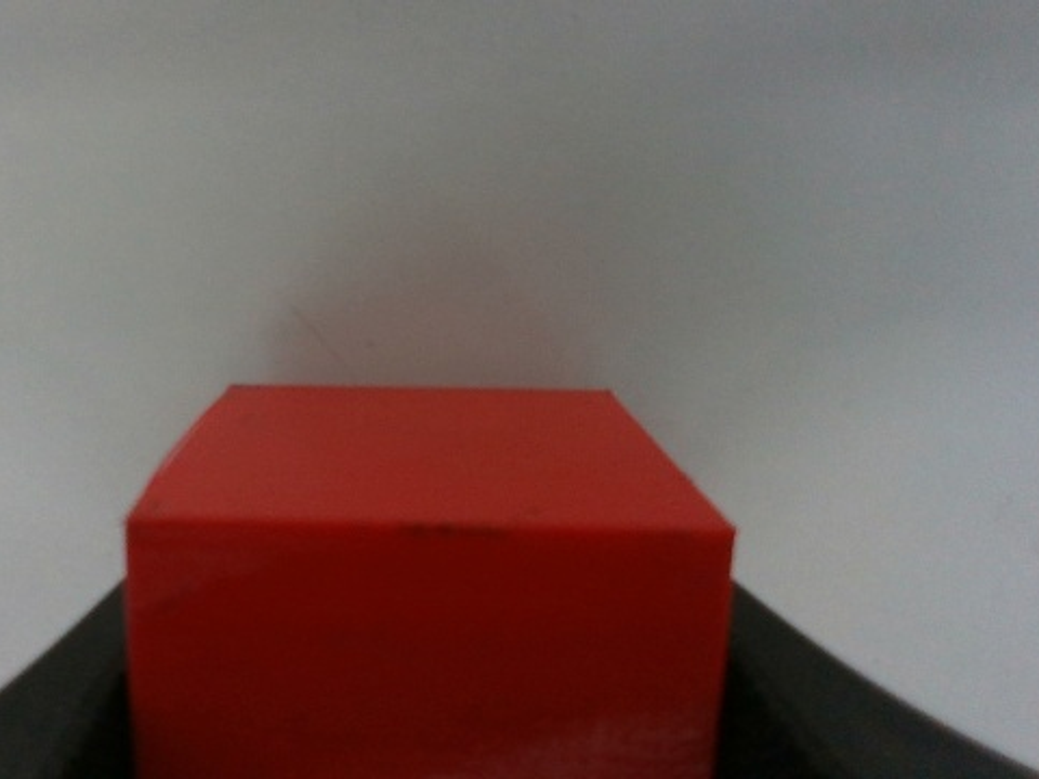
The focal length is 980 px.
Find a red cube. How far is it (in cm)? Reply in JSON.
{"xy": [429, 587], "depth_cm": 8.2}
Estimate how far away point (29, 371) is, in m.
0.127
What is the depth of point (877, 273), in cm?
12.5
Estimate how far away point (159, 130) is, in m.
0.121
